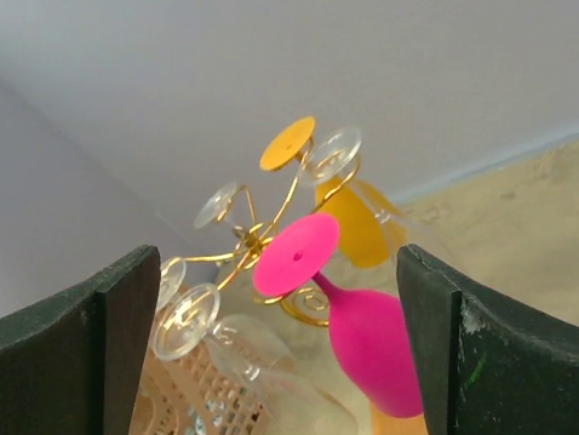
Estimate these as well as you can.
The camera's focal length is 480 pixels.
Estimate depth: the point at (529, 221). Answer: 66.5 cm
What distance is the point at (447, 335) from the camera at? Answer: 10.7 cm
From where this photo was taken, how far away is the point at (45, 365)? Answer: 7.9 cm
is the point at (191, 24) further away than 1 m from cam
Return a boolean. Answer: false
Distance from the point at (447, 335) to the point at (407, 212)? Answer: 76.6 cm
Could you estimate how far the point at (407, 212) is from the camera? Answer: 85.2 cm
